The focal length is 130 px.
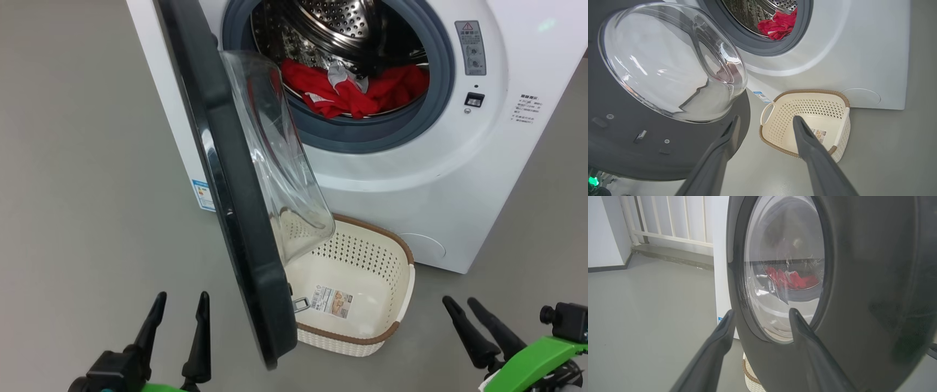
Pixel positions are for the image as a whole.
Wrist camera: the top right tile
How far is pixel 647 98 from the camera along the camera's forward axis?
0.692 ft

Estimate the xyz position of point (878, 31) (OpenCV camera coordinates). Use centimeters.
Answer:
(21.1, -14.2, 23.5)

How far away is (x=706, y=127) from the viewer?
0.28 meters

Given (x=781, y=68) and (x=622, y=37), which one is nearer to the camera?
(x=622, y=37)

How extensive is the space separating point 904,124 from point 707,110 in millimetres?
537

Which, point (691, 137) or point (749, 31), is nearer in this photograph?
point (691, 137)

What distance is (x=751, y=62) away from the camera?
0.51 metres

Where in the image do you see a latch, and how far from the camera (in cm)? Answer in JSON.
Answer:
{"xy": [640, 136], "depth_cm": 18.0}

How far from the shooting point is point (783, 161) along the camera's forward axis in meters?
0.59

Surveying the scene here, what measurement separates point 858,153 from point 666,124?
514mm

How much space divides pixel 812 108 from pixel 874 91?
0.715 ft

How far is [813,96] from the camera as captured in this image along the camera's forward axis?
0.48 meters

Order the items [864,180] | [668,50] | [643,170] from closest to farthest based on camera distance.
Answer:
[643,170] < [668,50] < [864,180]

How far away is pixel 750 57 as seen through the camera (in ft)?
1.60

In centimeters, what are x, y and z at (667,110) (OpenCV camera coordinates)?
(-16.3, 0.1, 22.9)

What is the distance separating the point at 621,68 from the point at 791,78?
0.42 metres

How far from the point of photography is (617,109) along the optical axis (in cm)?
17.1

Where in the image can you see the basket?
[806, 119]

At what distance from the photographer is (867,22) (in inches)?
9.16
